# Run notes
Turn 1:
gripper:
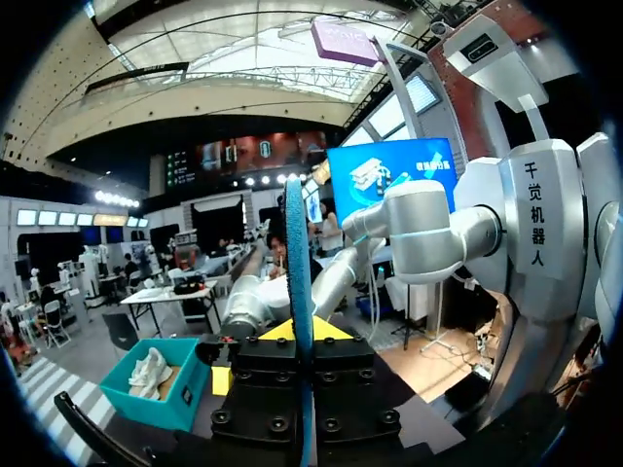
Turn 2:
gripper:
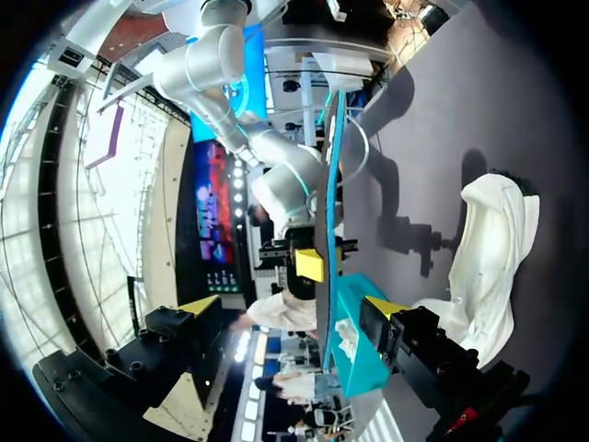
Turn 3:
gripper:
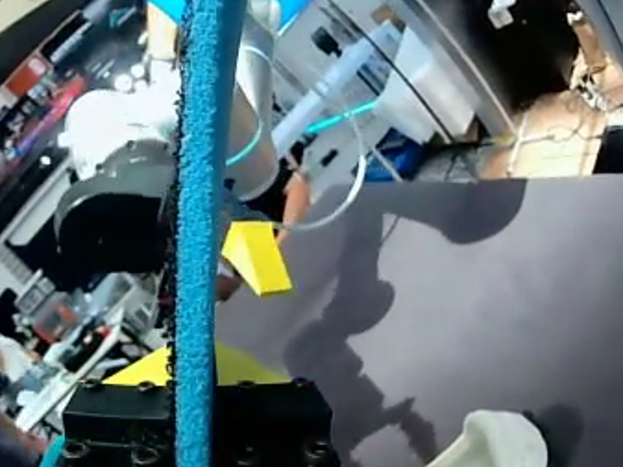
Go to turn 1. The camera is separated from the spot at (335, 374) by 0.07 m.
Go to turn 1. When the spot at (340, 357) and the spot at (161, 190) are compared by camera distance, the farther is the spot at (161, 190).
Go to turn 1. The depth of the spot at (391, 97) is 2.62 m.
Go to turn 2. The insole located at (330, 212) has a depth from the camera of 0.13 m.
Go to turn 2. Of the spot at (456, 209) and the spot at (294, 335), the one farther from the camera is the spot at (294, 335).
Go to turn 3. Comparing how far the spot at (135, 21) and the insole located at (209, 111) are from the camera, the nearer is the insole located at (209, 111).
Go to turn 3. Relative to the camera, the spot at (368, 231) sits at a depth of 0.76 m.
